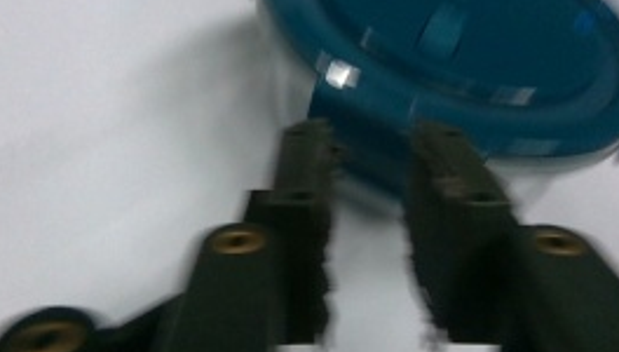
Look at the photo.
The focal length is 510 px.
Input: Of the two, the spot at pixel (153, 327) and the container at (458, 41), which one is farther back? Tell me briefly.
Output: The container at (458, 41), I'd say.
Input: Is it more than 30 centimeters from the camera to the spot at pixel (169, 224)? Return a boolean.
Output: false
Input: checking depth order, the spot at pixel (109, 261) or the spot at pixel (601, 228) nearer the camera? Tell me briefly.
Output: The spot at pixel (109, 261) is closest.
